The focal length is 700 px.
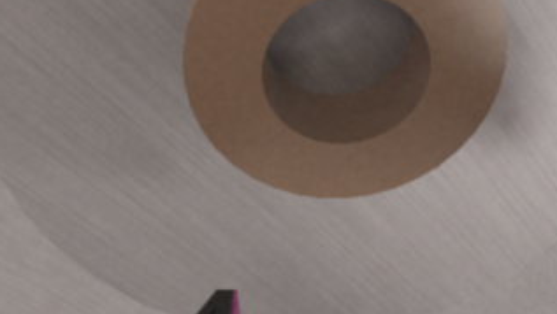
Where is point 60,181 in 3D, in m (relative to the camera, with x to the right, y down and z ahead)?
(-0.052, 0.006, 0.170)

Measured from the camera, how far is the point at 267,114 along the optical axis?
0.138m

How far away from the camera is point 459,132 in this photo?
14.2 centimetres

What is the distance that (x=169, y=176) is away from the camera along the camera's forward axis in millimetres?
170

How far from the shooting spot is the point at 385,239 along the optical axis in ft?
0.606

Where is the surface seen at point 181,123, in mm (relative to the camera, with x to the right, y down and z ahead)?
(-22, -7, 161)

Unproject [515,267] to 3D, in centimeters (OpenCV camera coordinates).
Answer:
(6.7, 3.1, 19.3)

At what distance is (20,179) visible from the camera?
0.556 ft

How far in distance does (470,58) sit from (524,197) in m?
0.061

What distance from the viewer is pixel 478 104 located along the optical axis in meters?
0.138

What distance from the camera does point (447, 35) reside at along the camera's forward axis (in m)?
0.129

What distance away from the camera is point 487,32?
12.9 centimetres

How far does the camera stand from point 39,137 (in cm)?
16.3
